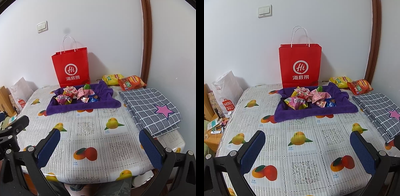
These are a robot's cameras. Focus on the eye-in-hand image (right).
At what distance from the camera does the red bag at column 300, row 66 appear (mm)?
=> I'd estimate 551 mm.
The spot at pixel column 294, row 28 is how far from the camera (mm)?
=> 525 mm, roughly.
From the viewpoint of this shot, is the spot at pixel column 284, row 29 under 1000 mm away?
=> yes
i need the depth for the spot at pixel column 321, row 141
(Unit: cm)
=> Roughly 33.5 cm.
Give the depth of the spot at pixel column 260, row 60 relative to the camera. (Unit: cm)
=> It's about 61.7 cm away.
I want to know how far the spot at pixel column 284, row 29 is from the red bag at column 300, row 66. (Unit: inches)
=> roughly 10.6 in
